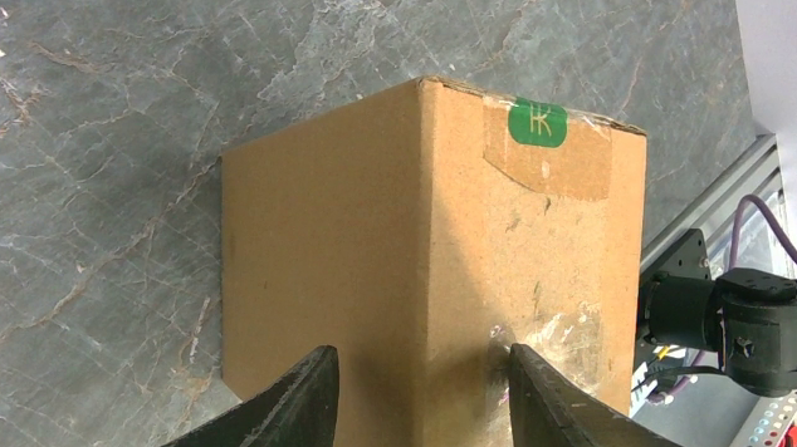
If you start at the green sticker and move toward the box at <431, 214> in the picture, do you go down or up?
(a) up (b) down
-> (b) down
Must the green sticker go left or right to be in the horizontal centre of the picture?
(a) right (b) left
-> (b) left
